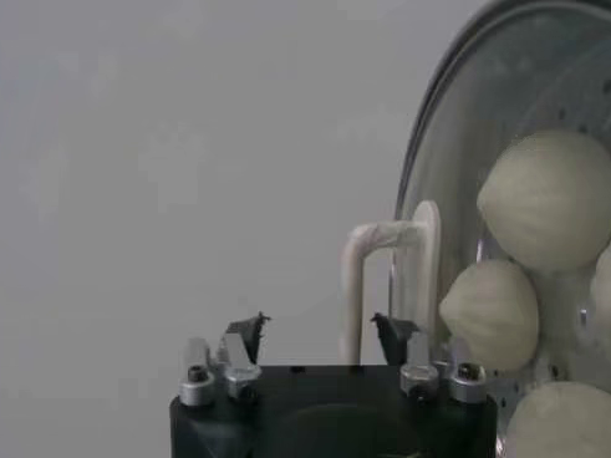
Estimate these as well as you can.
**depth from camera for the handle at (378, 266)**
About 558 mm.

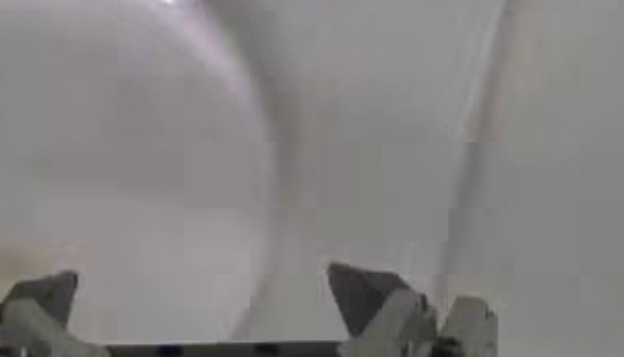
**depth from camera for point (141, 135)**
About 424 mm.

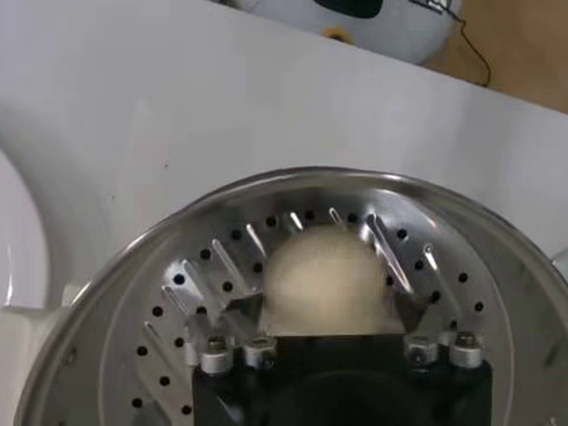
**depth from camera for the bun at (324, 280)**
About 229 mm.

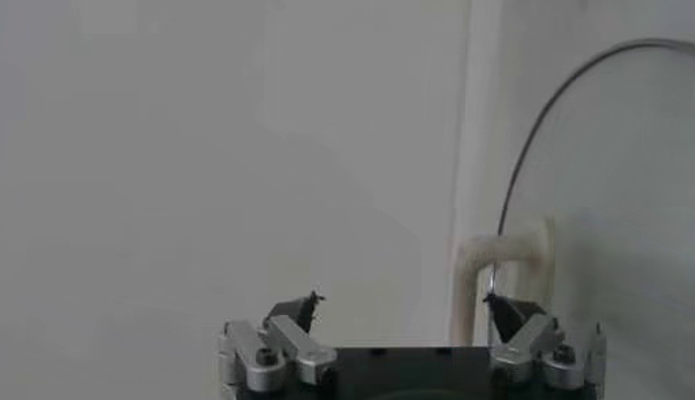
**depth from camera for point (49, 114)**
About 554 mm.

